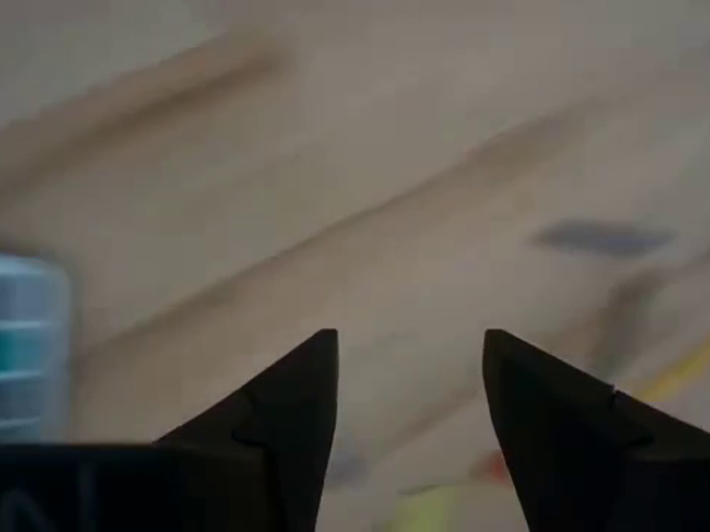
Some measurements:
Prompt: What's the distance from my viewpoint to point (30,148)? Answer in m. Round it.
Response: 0.19 metres

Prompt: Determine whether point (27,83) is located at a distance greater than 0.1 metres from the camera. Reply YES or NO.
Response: YES

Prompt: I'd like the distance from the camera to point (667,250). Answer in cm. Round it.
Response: 31 centimetres

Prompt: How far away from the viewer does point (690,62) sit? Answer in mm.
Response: 272 millimetres

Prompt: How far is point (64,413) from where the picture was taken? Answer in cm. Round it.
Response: 21 centimetres

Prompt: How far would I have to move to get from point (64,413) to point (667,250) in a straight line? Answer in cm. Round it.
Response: 36 centimetres

